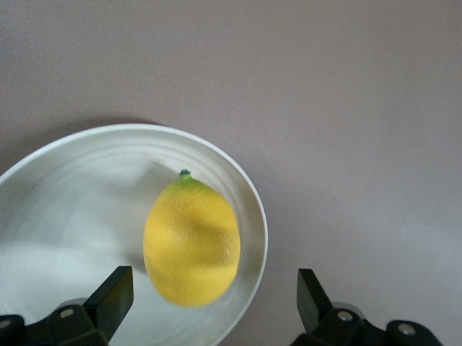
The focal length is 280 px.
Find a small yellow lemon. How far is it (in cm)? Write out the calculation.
Position in the image: (191, 241)
Edge pixels: (158, 292), (225, 197)
Span in pixels = √((225 − 158)² + (292 − 197)²) = 116 px
True span ≈ 7.0 cm
Depth = focal length × true span ÷ span in pixels = 280 × 7.0 ÷ 116 = 16.9 cm
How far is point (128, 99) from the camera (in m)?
0.183
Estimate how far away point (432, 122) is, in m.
0.312
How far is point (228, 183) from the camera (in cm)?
20.7
